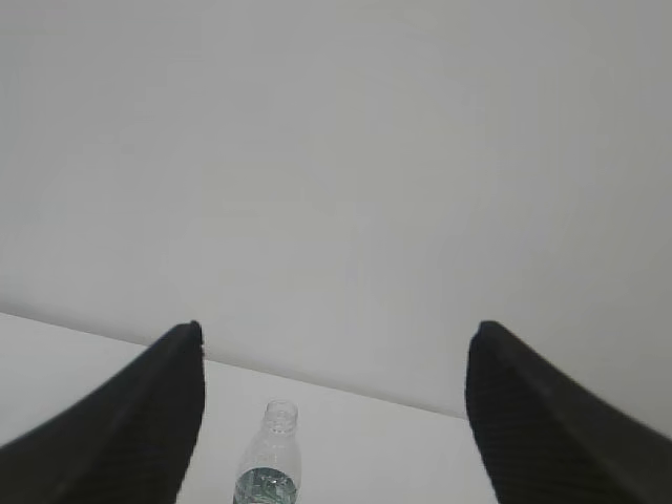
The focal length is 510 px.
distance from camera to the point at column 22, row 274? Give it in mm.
about 783 millimeters
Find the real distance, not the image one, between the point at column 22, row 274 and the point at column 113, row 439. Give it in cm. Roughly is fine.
about 84 centimeters
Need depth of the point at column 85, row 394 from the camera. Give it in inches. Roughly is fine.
about 26 inches
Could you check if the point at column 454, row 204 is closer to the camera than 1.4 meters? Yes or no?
yes
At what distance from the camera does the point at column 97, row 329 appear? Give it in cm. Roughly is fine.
about 81 centimeters
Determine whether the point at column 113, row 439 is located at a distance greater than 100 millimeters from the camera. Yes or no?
no
